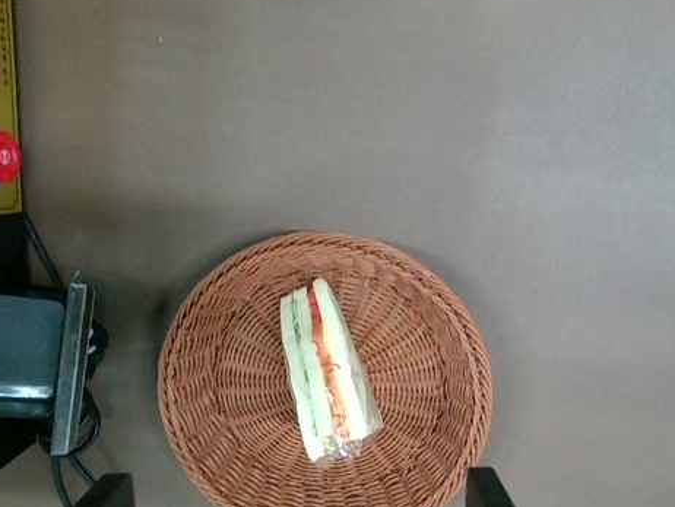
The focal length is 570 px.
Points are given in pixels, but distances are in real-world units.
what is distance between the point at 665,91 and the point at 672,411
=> About 29.7cm
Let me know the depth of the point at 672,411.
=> About 51.4cm
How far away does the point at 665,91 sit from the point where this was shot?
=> About 47.6cm
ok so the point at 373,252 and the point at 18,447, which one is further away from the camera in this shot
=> The point at 18,447
